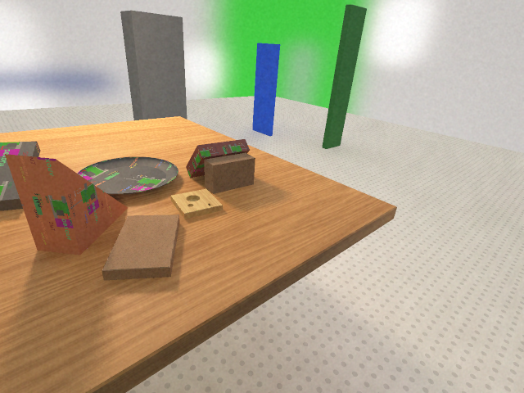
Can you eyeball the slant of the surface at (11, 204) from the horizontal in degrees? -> 74
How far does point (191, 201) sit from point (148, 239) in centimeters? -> 14.4
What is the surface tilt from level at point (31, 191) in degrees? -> 90
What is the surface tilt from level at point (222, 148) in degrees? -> 43
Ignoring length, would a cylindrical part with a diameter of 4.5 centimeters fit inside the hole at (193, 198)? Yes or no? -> no
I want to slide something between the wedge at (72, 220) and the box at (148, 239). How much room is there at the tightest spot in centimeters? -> 2.5
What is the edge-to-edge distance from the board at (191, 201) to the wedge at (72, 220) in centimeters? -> 7.2
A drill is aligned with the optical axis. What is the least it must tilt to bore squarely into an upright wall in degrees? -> 27
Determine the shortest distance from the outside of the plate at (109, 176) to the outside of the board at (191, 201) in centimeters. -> 3.4
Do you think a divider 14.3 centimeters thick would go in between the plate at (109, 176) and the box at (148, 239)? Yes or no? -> no
